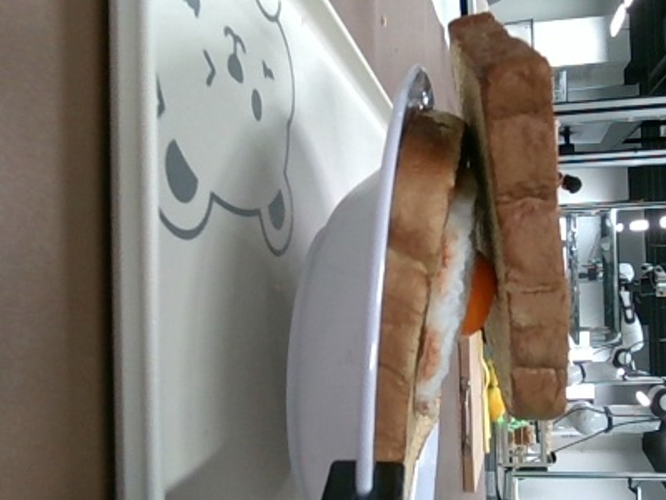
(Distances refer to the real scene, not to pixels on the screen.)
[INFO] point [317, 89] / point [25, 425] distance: 21 centimetres
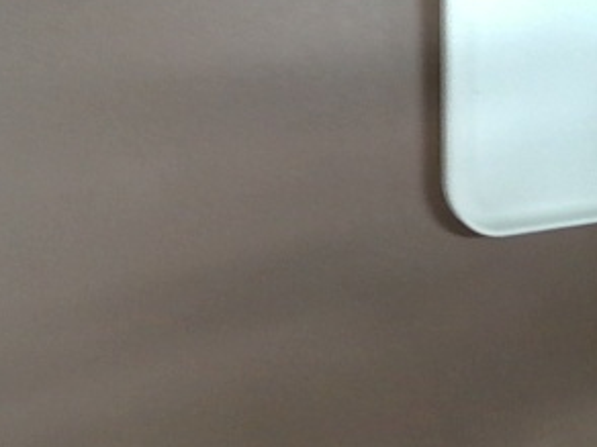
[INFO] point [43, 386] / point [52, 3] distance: 17 centimetres
